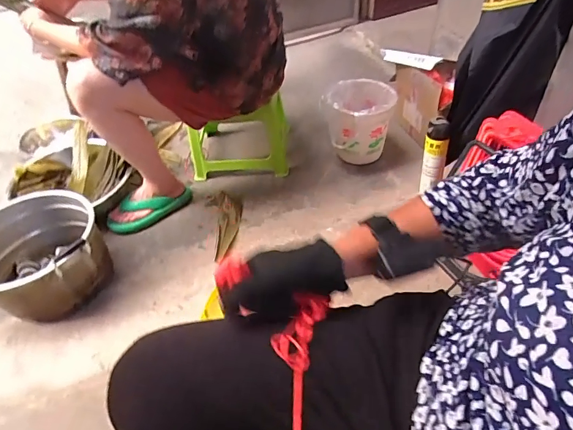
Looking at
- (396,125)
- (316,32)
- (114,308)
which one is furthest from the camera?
(316,32)

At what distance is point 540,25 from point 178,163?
116.3 cm

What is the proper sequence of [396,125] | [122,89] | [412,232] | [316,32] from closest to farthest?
[412,232] → [122,89] → [396,125] → [316,32]

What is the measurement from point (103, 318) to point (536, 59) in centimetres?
127.2

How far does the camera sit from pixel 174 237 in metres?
1.250

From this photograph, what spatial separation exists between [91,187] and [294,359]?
122.6 cm

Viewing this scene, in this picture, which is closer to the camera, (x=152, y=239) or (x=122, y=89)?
(x=122, y=89)

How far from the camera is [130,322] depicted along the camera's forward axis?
103.4 centimetres

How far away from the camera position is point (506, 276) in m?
0.266

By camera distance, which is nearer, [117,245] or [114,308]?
[114,308]

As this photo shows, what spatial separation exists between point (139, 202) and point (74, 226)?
18.8 cm

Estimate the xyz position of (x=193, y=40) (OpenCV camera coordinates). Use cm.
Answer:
(-22.2, -42.3, 97.0)

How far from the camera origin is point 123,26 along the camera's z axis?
0.874 metres

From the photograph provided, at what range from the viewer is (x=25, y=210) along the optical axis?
3.569ft

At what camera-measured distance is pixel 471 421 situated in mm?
274

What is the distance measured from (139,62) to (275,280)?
0.764 metres

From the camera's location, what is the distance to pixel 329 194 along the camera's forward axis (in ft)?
4.225

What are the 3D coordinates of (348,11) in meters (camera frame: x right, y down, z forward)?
(0.297, -0.973, 1.860)

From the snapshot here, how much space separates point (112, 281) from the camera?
46.21 inches

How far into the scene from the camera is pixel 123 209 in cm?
126.6

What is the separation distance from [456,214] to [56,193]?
3.464 feet

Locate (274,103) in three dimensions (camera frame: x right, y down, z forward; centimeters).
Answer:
(-4.2, -41.9, 148.0)

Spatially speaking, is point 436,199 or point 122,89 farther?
point 122,89
